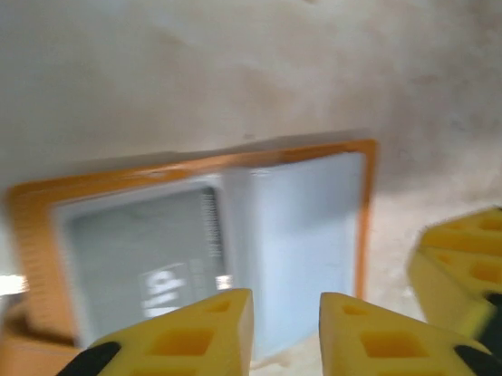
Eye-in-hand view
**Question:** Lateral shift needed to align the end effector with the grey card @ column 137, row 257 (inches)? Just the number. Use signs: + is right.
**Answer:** -2.2

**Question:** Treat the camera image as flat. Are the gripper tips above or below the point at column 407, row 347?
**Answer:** above

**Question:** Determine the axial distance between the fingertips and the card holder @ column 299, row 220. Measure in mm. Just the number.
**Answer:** 71

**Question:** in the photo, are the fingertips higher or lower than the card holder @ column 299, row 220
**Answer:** lower

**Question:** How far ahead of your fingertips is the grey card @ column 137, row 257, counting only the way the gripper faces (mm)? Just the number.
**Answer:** 35

